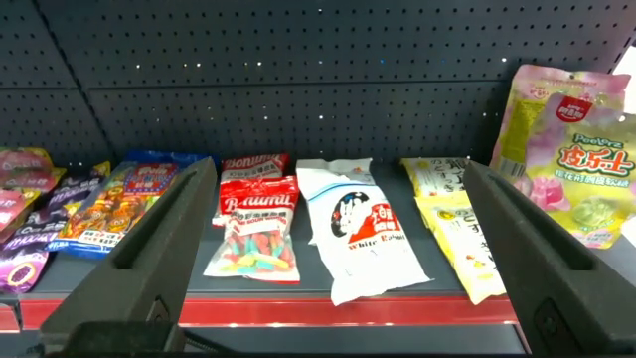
- the surface at <80, 183> depth from viewpoint: 24.5 inches
- camera proximity the surface at <136, 281> vs the surface at <214, 16>: the surface at <136, 281>
- camera range to the surface at <558, 26>: 19.9 inches
- real distance the surface at <592, 265> to the surface at <530, 151>: 19.8 inches
- range the surface at <558, 26> to the surface at <80, 183>: 33.9 inches
